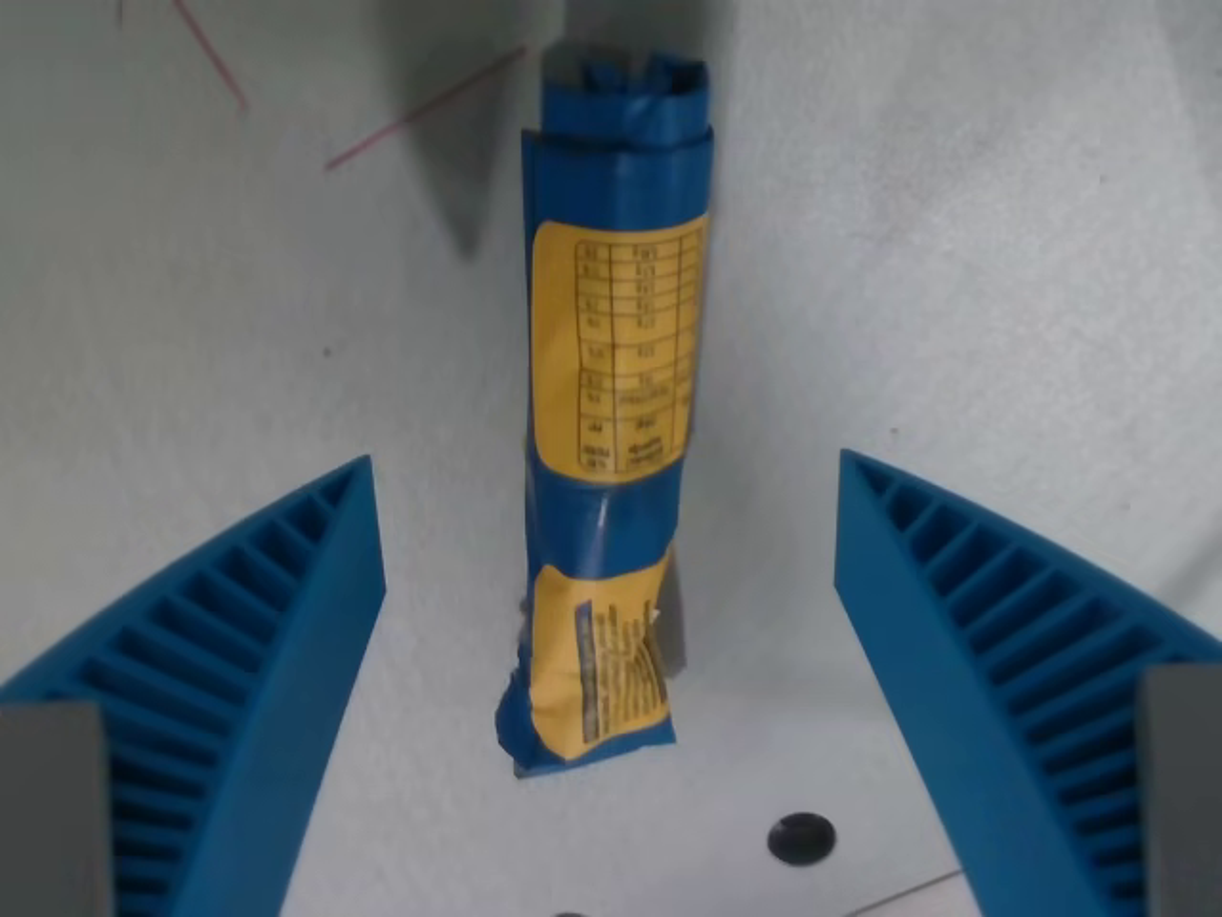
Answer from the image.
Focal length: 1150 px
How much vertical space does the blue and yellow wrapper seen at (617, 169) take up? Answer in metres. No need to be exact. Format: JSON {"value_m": 0.04}
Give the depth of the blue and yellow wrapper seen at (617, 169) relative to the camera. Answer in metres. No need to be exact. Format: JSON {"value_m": 0.19}
